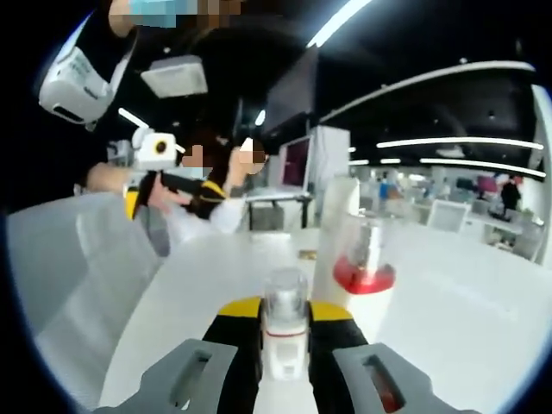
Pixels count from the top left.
<question>Tell me the distance from the camera to the point at (346,188). Answer in inches.</question>
<answer>Approx. 5.4 inches</answer>
<question>Estimate how far from the lens the small bottle at (285,333) is. Answer in inches.</question>
<answer>Approx. 3.6 inches</answer>
<question>Could you work out the distance between the tube at (339,228) and the point at (316,286)? Answer in inches.</question>
<answer>Approx. 2.6 inches</answer>
<question>How far does the tube at (339,228) lie from the point of view of this shot? Answer in inches.</question>
<answer>Approx. 5.6 inches</answer>
<question>What's the distance between the small bottle at (285,333) and the red-collared bottle at (365,278)? Answer in inches.</question>
<answer>Approx. 2.3 inches</answer>
<question>Which of these two is further from the camera: the point at (357,141), the red-collared bottle at (365,278)?</question>
<answer>The point at (357,141)</answer>
<question>Where along the depth axis is the point at (167,304), counting from the camera? Answer in inches.</question>
<answer>Approx. 8.5 inches</answer>
<question>Estimate the distance that separates the point at (398,241) and the point at (357,141). Answer in inches.</question>
<answer>Approx. 209.2 inches</answer>
